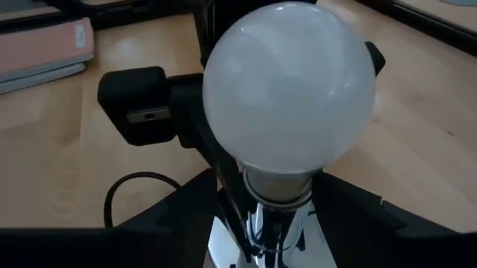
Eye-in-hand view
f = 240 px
how far left or right do the fingers have to go to be in line with the frosted bulb located at column 288, row 93
I need it in centimeters. right by 0.2cm
The frosted bulb located at column 288, row 93 is how far from the camera, in centimeters? 6.5cm
